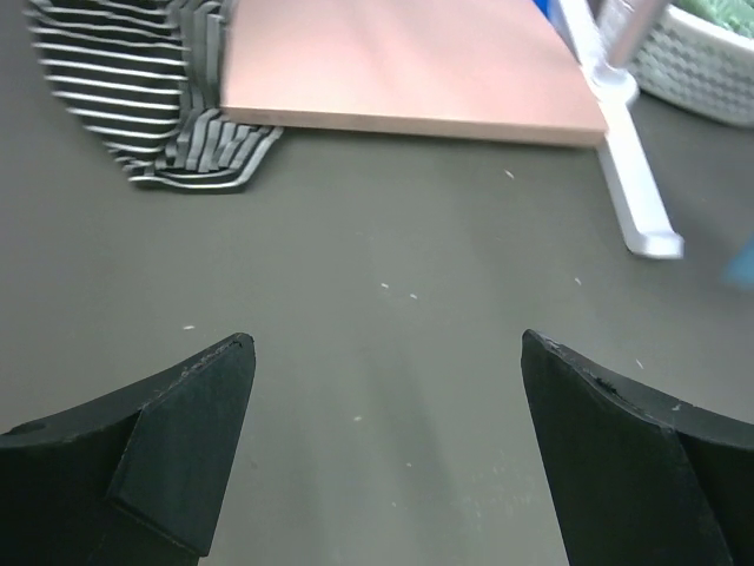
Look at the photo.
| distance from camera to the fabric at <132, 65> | 29 centimetres |
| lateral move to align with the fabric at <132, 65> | Left by 16 centimetres |
